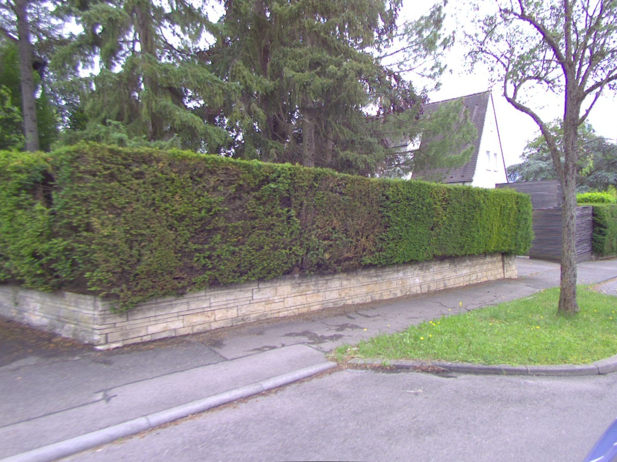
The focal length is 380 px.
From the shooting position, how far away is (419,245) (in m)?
7.80

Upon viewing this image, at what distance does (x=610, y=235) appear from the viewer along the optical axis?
55.4 feet

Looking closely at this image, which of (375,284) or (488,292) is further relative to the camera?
(488,292)

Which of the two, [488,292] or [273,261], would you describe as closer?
[273,261]

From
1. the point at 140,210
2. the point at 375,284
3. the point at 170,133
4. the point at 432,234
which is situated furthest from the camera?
the point at 432,234

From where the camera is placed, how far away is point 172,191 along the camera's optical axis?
466 centimetres

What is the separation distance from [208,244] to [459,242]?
6.09 m

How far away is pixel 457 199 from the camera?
8.54m

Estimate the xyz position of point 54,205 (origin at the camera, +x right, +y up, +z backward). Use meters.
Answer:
(-2.88, 0.28, -4.46)

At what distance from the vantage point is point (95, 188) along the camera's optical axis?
4.27 metres

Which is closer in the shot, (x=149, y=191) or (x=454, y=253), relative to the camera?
(x=149, y=191)

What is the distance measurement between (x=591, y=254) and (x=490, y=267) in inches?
382

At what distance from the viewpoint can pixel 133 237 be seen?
449 centimetres

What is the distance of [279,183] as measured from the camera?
5.58 metres

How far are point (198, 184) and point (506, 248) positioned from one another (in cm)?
911

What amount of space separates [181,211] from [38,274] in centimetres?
190

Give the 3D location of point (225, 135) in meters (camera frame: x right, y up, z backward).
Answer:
(-1.49, 1.66, -6.94)

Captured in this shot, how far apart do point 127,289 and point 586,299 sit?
7.79 metres

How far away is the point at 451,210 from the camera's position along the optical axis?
8380 millimetres

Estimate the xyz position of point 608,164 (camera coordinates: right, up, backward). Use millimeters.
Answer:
(28234, 6004, -34872)

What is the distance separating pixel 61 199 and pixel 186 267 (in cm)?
154

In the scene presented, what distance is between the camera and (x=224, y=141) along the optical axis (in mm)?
7078

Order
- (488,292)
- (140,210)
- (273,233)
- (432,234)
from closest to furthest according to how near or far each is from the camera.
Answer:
(140,210) < (273,233) < (432,234) < (488,292)
